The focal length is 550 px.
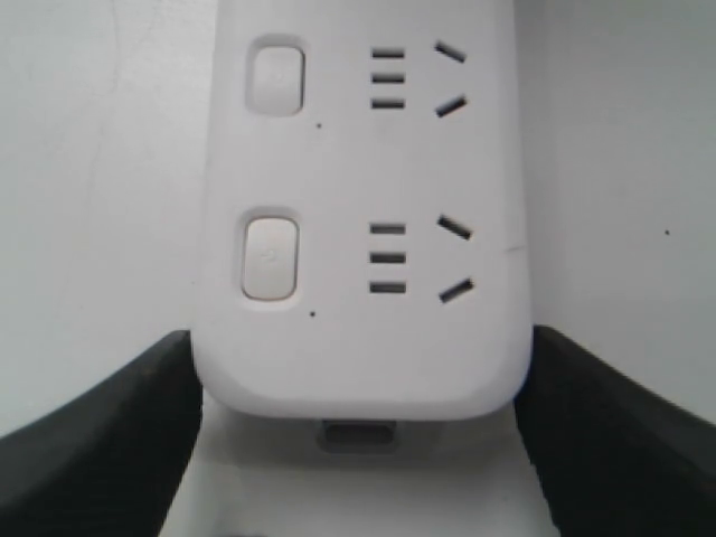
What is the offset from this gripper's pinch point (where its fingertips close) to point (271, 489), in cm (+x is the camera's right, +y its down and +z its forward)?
(-2.2, 2.6, 1.1)

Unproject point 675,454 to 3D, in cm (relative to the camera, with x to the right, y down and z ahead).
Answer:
(4.2, 2.8, 7.3)

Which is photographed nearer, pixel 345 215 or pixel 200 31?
pixel 345 215

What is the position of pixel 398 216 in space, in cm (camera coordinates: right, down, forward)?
(0.9, -0.6, 11.2)

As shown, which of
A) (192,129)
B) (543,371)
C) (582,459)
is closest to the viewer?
(582,459)

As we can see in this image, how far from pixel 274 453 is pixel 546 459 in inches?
2.55

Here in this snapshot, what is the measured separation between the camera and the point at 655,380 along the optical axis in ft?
0.453

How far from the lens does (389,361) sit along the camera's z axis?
0.104 m

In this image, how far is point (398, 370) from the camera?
0.341 feet

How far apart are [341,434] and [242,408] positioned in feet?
0.106

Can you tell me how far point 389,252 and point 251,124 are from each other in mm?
41

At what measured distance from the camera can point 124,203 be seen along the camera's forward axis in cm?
14.9

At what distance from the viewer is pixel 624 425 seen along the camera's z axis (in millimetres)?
82

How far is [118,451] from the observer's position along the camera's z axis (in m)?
0.083

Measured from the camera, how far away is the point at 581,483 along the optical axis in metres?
0.085

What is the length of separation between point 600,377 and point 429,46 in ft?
0.254

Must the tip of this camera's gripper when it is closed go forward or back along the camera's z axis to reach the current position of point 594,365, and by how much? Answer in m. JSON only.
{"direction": "back", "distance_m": 0.021}

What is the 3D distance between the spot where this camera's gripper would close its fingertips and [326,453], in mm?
24

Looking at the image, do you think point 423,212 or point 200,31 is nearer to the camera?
point 423,212

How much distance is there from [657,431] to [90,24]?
172 millimetres

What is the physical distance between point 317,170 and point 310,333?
34 mm

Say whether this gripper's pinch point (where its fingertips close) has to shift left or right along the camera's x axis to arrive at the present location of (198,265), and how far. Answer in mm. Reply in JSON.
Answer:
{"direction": "left", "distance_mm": 33}

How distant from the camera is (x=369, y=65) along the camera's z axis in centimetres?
12.2

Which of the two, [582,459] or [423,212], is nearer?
[582,459]

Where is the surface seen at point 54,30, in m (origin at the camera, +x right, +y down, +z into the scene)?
(-0.087, -0.062, 0.161)

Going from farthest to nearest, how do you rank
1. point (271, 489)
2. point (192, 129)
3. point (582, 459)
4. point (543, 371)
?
point (192, 129) → point (271, 489) → point (543, 371) → point (582, 459)

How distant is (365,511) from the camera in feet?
0.426
